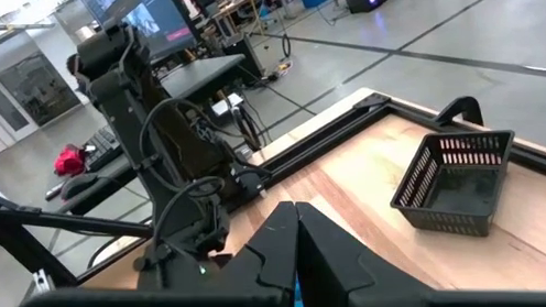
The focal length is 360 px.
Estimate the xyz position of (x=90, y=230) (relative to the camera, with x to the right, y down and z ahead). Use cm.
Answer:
(-33.3, 14.1, 63.6)

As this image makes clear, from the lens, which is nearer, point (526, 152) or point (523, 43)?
point (526, 152)

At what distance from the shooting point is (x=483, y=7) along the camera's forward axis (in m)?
3.394

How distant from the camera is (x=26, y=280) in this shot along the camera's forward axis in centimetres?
294.5

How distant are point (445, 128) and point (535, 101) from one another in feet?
5.996

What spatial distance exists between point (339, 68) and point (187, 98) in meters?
2.871

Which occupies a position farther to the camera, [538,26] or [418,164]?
[538,26]

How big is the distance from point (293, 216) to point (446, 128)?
0.592 meters

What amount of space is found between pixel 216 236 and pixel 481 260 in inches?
11.74

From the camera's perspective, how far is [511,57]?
2475 millimetres

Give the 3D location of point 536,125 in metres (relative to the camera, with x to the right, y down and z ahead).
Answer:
(1.340, -0.140, 1.854)

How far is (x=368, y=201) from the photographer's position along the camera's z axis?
56.5 centimetres

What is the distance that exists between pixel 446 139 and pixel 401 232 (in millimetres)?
158

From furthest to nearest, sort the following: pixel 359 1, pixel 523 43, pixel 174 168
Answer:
pixel 359 1
pixel 523 43
pixel 174 168

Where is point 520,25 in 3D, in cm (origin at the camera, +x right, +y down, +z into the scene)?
(188.7, -97.7, 278.5)

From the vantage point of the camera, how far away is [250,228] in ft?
2.118

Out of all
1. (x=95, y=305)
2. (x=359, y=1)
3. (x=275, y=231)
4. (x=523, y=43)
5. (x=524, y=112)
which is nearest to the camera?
(x=95, y=305)

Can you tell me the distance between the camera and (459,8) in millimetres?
3633

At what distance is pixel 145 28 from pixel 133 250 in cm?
77.2

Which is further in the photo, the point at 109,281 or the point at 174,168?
the point at 109,281

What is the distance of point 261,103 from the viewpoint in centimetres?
397.4

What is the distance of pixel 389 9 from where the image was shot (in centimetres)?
470.4

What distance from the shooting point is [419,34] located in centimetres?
353.9
